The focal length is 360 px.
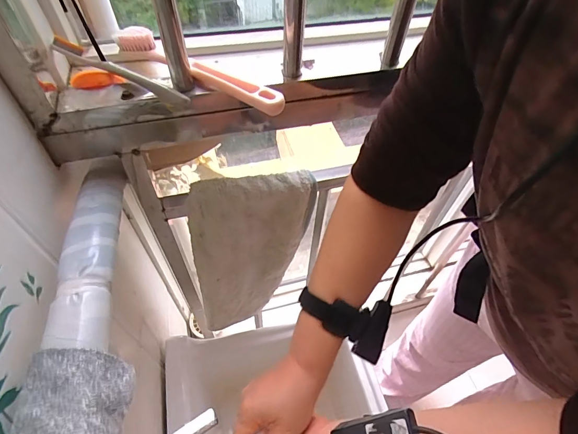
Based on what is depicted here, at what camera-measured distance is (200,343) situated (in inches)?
29.70

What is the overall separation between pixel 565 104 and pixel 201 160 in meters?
0.552

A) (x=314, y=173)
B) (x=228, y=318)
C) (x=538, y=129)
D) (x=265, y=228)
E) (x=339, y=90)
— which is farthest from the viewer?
(x=228, y=318)

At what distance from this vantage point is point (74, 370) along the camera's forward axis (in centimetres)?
24.6

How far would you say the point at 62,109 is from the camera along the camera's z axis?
1.172 feet

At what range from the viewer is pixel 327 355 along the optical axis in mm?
377

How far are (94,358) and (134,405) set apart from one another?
0.477 metres

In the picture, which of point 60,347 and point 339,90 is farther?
point 339,90

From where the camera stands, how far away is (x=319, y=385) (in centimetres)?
37.1

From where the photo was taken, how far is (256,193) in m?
0.523

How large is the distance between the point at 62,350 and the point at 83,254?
92 millimetres

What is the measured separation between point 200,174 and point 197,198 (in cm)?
19.3

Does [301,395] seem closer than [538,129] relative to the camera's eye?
No

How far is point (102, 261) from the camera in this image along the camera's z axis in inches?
12.50

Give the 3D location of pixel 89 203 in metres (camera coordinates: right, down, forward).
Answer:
(-0.212, -0.014, 0.376)

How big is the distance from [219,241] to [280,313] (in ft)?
2.117

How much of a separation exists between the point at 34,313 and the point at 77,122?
19.1 centimetres

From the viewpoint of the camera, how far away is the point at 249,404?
36.5 centimetres

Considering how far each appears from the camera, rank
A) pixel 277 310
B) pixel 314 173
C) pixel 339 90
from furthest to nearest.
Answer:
pixel 277 310 → pixel 314 173 → pixel 339 90

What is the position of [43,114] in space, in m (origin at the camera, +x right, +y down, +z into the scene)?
(-0.240, -0.100, 0.348)

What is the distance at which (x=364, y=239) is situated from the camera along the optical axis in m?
0.369

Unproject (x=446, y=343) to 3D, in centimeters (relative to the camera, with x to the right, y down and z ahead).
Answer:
(31.3, 25.1, 70.5)

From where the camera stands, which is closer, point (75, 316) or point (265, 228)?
point (75, 316)
